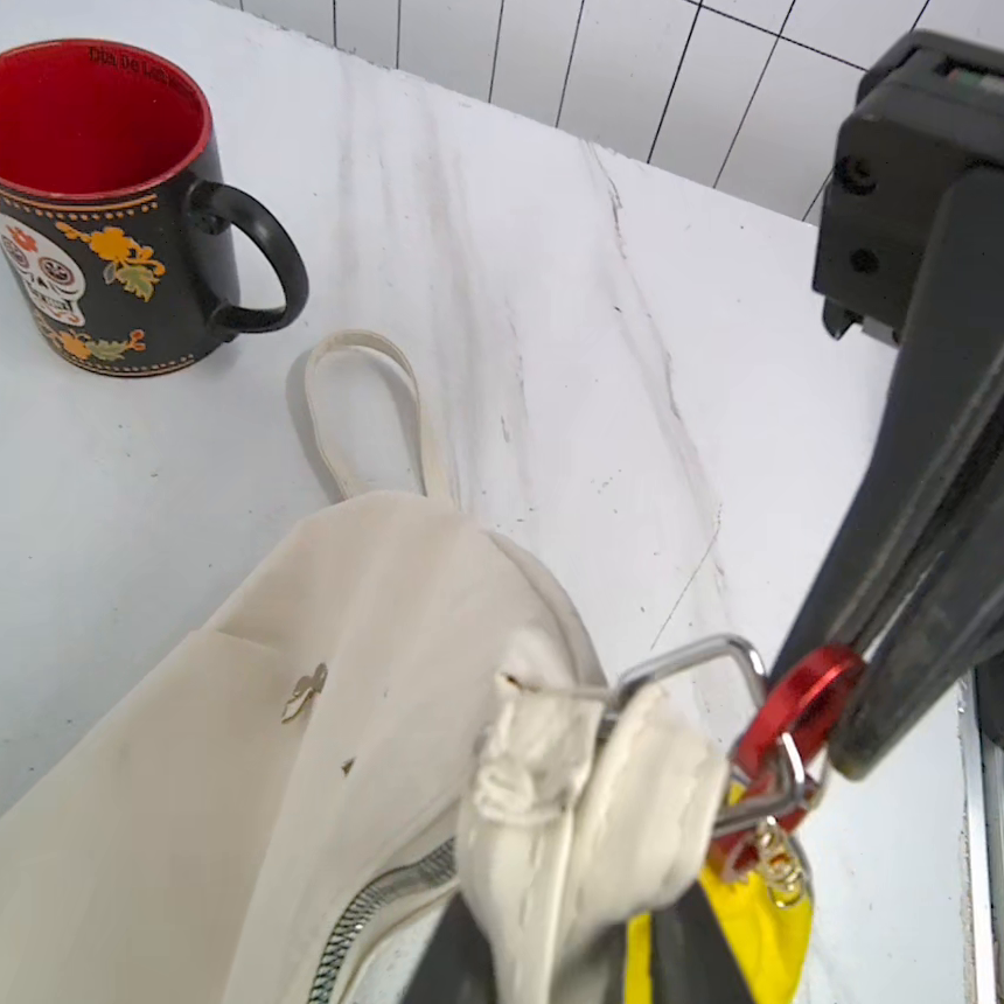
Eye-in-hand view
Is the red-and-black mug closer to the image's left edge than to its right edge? yes
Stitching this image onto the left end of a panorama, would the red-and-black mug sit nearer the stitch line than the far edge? no
